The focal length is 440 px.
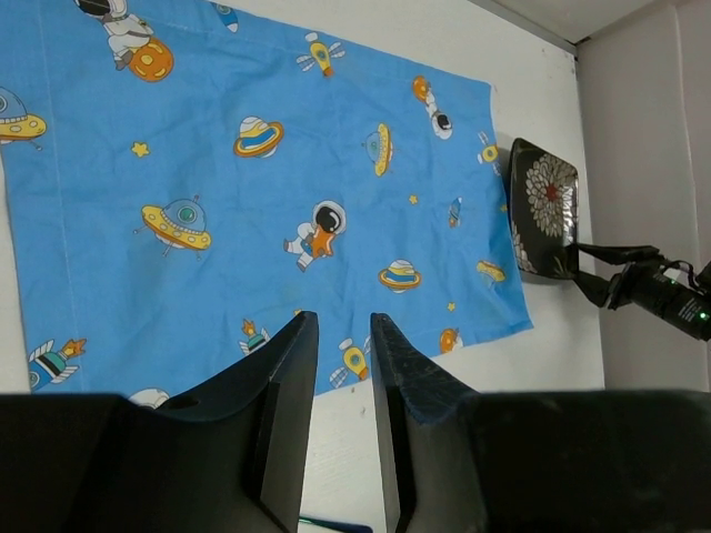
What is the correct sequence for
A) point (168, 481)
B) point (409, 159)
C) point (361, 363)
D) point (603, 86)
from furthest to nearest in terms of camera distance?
point (603, 86), point (409, 159), point (361, 363), point (168, 481)

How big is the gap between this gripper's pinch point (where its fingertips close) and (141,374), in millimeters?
241

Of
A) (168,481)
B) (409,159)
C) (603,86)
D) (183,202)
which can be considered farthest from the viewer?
(603,86)

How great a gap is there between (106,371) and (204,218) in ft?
0.447

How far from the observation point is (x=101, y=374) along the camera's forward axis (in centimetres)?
30.7

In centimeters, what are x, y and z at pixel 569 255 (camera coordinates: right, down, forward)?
(33.9, -2.7, 69.6)

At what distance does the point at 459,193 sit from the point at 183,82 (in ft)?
1.143

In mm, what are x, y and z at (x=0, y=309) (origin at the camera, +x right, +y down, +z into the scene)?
(-230, 23, 276)

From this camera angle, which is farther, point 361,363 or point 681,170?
point 681,170

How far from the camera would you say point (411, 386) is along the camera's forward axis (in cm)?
8.2

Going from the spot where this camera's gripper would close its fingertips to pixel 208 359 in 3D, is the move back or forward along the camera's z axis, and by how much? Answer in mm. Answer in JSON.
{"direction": "forward", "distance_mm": 204}

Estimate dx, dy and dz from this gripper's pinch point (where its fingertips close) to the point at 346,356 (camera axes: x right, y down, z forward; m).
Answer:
(-0.007, 0.069, 0.290)

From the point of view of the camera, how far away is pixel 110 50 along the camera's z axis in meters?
0.321

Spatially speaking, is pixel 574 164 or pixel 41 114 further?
pixel 574 164

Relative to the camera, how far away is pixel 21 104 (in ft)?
0.942

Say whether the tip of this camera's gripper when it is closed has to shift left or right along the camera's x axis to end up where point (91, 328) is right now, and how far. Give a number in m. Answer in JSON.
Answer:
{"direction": "left", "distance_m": 0.183}

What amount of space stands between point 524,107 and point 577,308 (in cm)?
34.8

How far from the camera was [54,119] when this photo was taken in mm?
298

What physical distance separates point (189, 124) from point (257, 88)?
7.7 centimetres

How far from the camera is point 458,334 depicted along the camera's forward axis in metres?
0.547

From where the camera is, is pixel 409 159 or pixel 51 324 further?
pixel 409 159

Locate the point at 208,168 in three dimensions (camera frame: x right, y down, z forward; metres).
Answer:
(-0.125, -0.087, 0.361)

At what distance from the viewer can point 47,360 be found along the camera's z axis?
0.946 feet

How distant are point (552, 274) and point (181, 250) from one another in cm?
54.9

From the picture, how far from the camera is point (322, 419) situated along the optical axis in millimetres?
419

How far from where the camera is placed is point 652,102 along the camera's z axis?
29.96 inches

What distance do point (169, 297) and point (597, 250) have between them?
612mm
